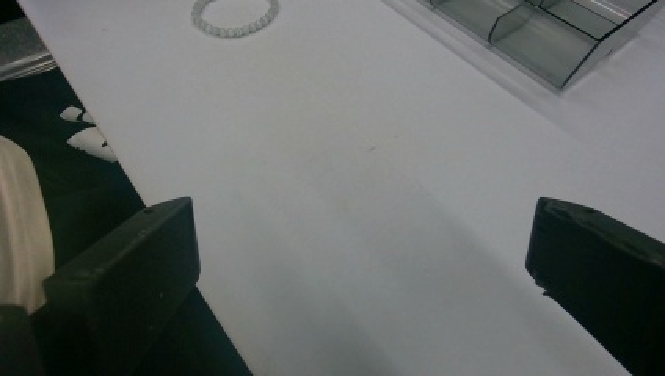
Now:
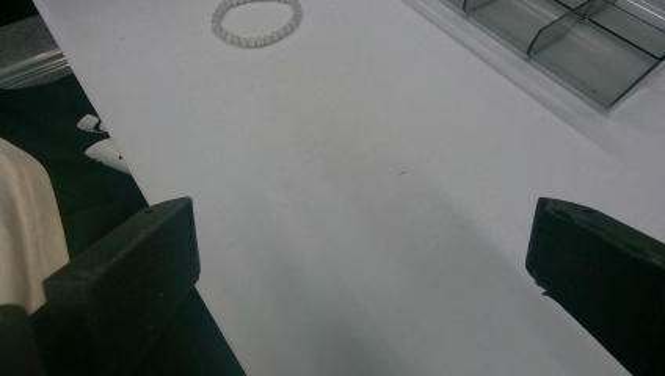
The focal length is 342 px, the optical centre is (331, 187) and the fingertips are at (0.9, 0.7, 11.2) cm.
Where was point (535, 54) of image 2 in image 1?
[496, 41]
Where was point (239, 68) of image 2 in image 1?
[218, 56]
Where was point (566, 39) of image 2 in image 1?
[525, 29]
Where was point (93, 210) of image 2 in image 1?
[77, 194]
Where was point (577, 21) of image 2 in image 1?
[534, 11]
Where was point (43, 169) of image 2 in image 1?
[25, 155]
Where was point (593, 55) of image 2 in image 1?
[548, 42]
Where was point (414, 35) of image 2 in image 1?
[384, 25]
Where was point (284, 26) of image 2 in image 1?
[261, 18]
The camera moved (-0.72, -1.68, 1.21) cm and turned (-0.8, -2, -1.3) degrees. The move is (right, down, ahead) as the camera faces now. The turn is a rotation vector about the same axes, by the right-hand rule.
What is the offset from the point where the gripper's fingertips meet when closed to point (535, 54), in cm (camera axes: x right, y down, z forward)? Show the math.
In image 1: (496, 41)
Lens distortion: small
Corrected for the turn = (496, 41) rotated by (0.8, 2, 1.3) degrees = (515, 37)
Shift in x = 515 - 535 = -20 px
Pixels from centre = 515 - 331 = 184 px
Depth = (focal length * move right - pixels from centre * move ahead) / shift = (342 * (-0.72) - 184 * 1.21) / (-20) = (-246.24 - 222.64) / (-20) = -468.88 / (-20) = 23.4 cm
Right of the camera ~ 14.1 cm
Down from the camera ~ -9.2 cm
Offset = (right, down, depth) - fingertips = (14.1, -9.2, 23.4) - (0.9, 0.7, 11.2) = (13.2, -9.9, 12.2) cm
Would the fingertips close on that exact spot? no
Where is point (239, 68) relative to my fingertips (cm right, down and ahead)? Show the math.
In image 1: (218, 56)
Lens distortion: small
Corrected for the turn = (218, 56) rotated by (0.8, 2, 1.3) degrees = (234, 50)
Shift in y = 50 - 68 = -18 px
Pixels from centre = 50 - 187 = -137 px
Depth = (focal length * move down - pixels from centre * move ahead) / shift = (342 * (-1.68) - (-137) * 1.21) / (-18) = (-574.56 - (-165.77)) / (-18) = -408.79 / (-18) = 22.7 cm
Right of the camera = (x - centre x) * depth / focal length = (239 - 331) * 22.7 / 342 = -6.1 cm
Down from the camera = (y - centre y) * depth / focal length = (68 - 187) * 22.7 / 342 = -7.9 cm
Offset = (right, down, depth) - fingertips = (-6.1, -7.9, 22.7) - (0.9, 0.7, 11.2) = (-7.0, -8.6, 11.5) cm
Would the fingertips close on that exact spot? no
